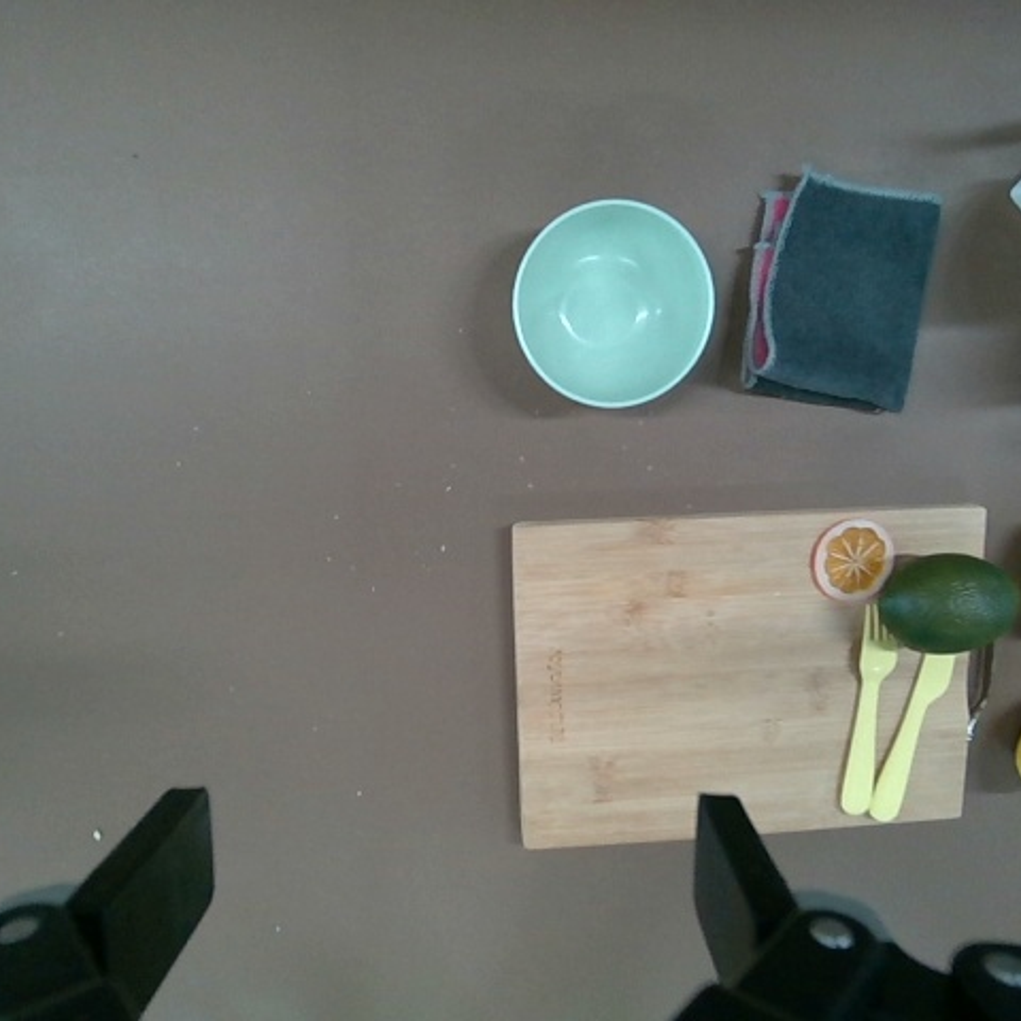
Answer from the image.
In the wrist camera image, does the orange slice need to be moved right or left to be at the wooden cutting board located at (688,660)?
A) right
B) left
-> B
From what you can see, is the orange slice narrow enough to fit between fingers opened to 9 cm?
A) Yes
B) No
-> A
